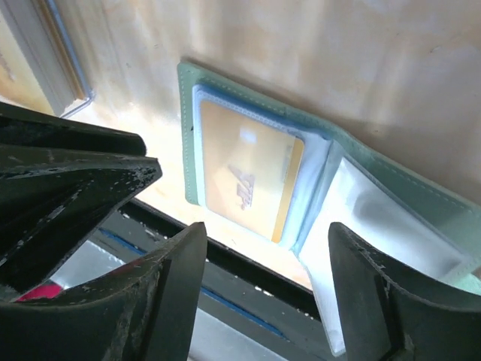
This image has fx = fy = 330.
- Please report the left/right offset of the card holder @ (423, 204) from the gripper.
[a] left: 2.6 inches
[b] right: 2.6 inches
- b
